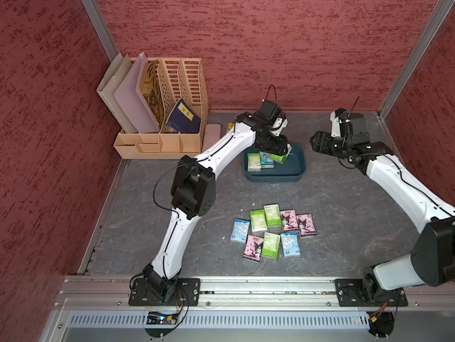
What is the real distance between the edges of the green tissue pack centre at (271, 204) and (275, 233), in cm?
9.7
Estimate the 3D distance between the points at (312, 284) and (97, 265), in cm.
68.2
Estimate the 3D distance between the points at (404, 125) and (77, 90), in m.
1.267
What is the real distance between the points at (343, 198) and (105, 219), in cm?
88.7
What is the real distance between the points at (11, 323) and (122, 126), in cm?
62.8
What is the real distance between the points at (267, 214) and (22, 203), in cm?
68.1
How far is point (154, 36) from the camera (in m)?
0.974
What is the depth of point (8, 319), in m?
0.595
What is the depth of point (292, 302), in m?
0.747
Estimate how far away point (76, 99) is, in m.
0.820
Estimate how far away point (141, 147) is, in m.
1.042
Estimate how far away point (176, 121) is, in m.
1.023
